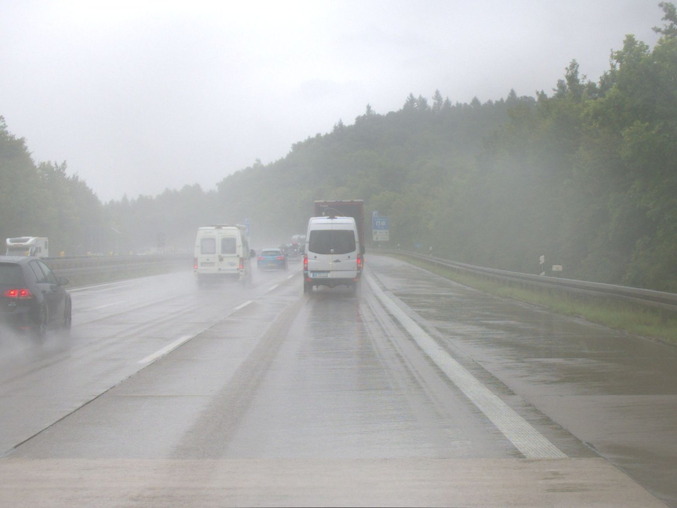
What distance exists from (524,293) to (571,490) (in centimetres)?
3458

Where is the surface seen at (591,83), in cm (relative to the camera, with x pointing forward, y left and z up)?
(7748, -1352, 904)

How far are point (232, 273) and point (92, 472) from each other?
46405mm

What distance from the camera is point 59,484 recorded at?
9.14 m

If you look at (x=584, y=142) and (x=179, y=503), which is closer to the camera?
(x=179, y=503)

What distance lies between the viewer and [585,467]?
10064 millimetres

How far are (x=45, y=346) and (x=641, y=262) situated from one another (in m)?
31.5

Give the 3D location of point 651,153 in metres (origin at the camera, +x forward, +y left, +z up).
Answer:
(43.58, -9.40, 3.02)

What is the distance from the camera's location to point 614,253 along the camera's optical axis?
53891mm

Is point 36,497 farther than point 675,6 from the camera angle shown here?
No

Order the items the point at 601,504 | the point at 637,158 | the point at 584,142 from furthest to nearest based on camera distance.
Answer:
the point at 584,142, the point at 637,158, the point at 601,504

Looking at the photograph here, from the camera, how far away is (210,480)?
30.8 ft

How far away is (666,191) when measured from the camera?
1724 inches

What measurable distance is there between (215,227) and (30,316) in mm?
34251

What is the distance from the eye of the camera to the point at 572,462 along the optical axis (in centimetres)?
1029

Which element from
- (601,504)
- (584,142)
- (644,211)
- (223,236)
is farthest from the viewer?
(584,142)

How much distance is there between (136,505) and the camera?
843 cm

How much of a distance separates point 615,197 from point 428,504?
152ft

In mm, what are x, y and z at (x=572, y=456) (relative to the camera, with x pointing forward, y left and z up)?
(10474, -1690, -1454)

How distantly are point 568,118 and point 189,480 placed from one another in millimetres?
56186

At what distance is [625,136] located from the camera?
50751 millimetres

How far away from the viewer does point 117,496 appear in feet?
28.1

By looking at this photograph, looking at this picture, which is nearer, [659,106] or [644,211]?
[659,106]
